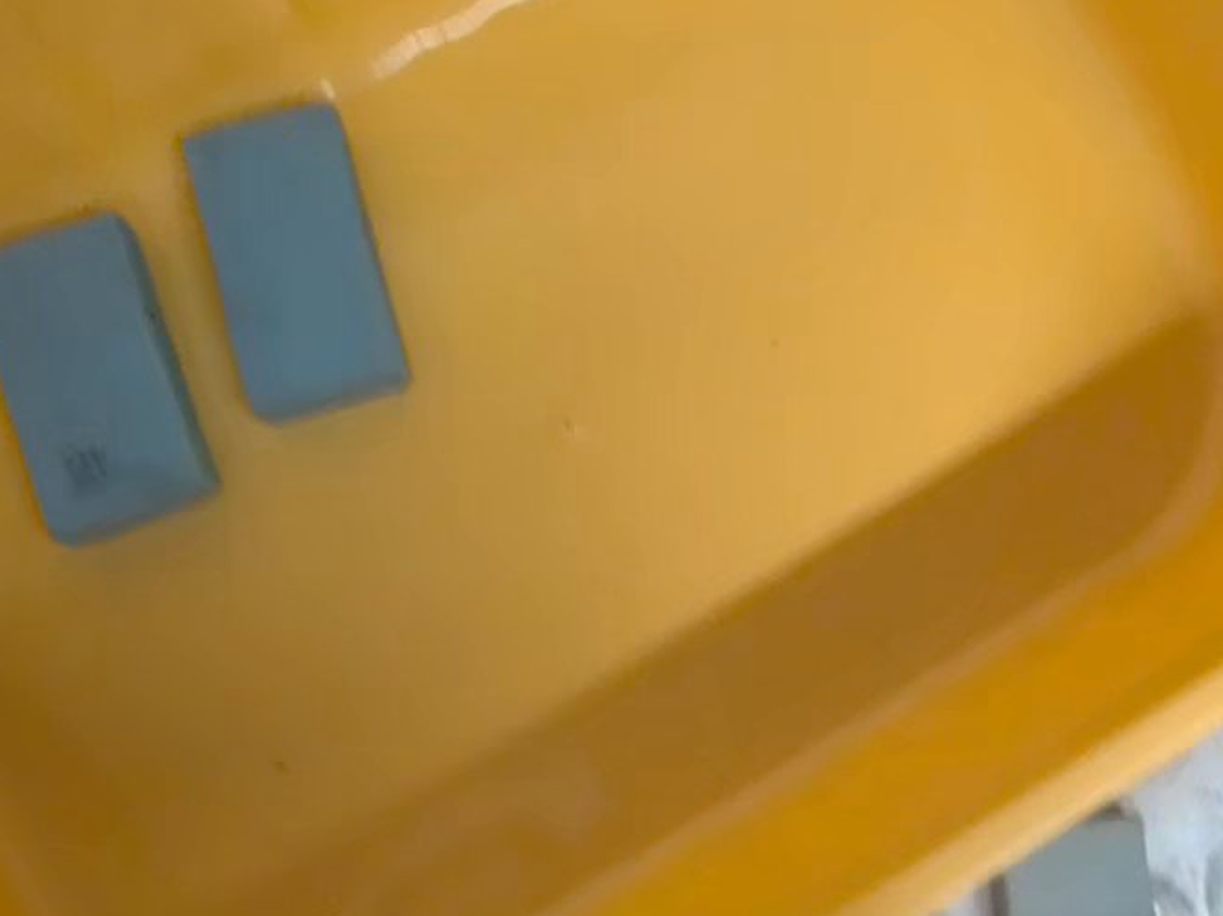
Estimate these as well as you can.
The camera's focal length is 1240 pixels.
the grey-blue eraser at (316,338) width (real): 24 mm
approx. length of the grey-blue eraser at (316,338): 45 mm
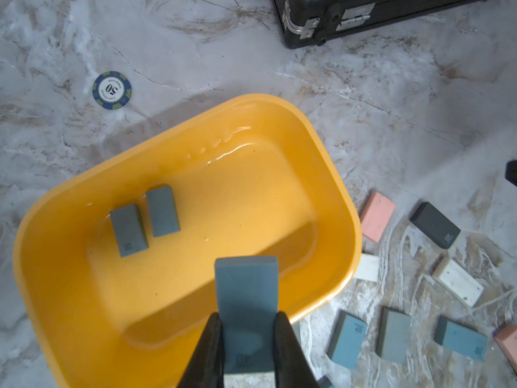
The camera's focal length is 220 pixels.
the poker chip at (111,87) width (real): 39 mm
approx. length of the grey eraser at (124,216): 43 mm
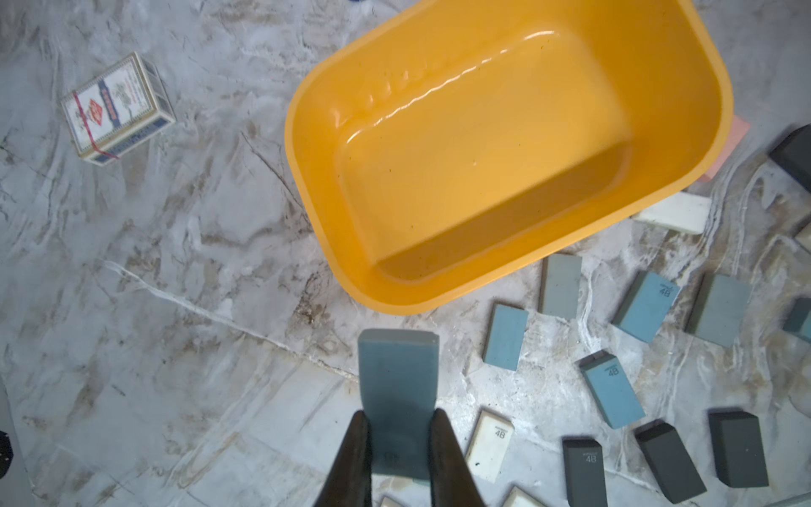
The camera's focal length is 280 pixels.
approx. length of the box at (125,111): 90 mm
